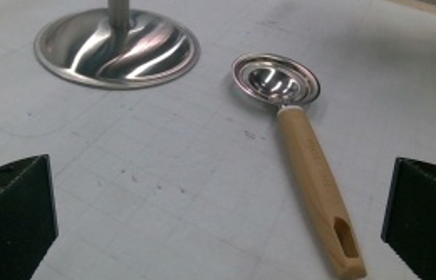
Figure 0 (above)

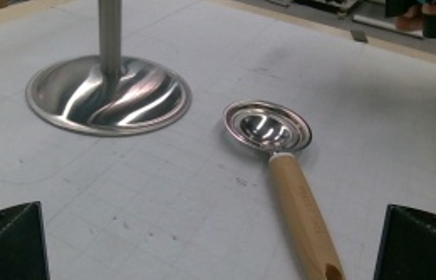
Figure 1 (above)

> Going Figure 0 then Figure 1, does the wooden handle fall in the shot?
yes
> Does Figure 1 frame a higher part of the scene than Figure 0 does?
yes
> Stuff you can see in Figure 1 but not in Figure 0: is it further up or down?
up
